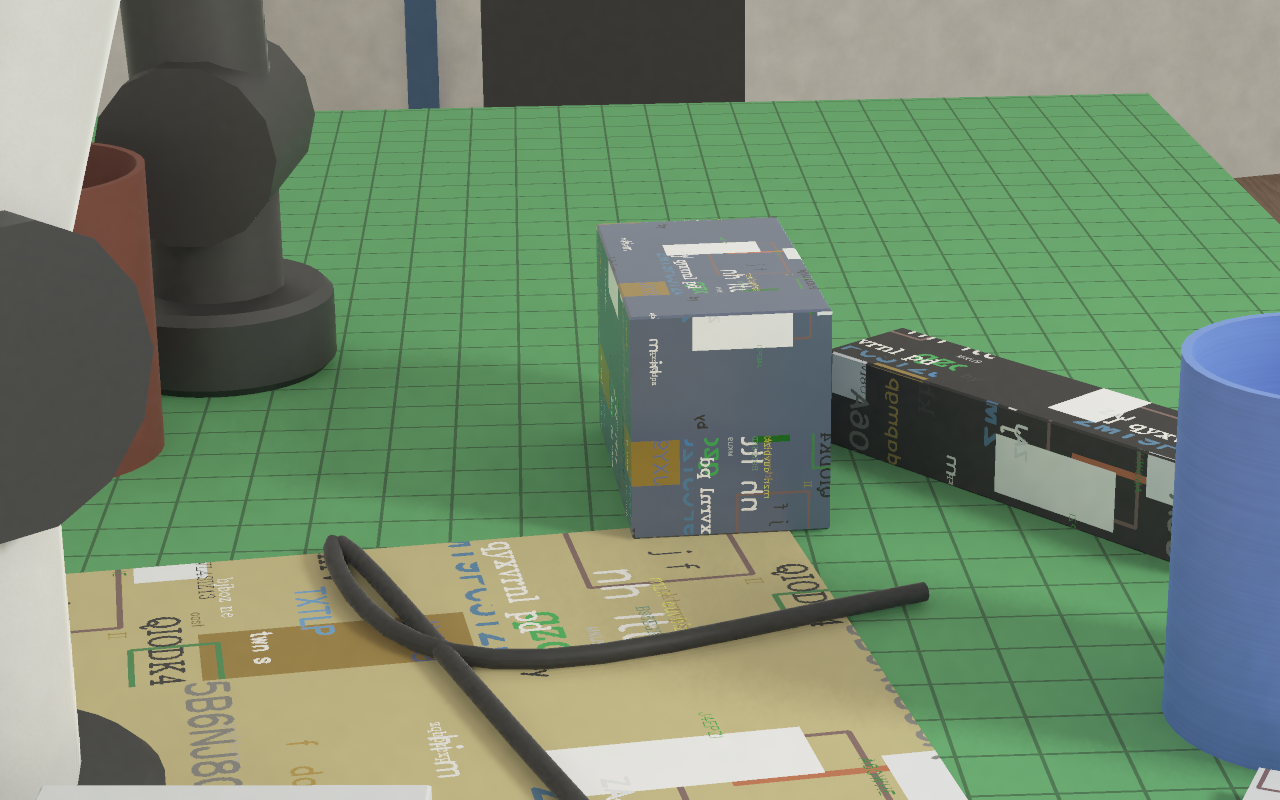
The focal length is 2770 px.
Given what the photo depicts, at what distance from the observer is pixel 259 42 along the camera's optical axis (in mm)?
1120

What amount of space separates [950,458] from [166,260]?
0.338m

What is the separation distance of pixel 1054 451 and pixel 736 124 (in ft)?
2.058

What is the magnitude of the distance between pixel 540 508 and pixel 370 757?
20.9 centimetres

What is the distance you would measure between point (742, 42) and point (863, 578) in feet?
5.904

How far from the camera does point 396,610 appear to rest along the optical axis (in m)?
0.909

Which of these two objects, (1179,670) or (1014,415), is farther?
(1014,415)

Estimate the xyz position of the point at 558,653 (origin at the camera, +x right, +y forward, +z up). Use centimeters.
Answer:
(-2.6, 87.0, -8.0)

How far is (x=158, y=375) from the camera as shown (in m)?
1.065

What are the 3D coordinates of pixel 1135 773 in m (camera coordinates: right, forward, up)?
(0.144, 0.802, -0.108)

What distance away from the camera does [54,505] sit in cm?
67.5

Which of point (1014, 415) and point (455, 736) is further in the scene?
point (1014, 415)

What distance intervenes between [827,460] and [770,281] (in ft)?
0.223

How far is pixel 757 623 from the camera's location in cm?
89.2

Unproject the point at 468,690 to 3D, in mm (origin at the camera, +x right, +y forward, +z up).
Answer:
(-53, 848, -89)

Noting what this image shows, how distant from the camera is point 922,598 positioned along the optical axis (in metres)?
0.916

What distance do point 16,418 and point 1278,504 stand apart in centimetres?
34.8

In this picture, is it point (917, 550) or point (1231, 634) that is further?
point (917, 550)

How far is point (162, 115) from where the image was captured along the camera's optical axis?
3.601ft

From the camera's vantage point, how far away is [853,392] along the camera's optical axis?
1053 millimetres

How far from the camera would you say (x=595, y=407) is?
111.4 cm
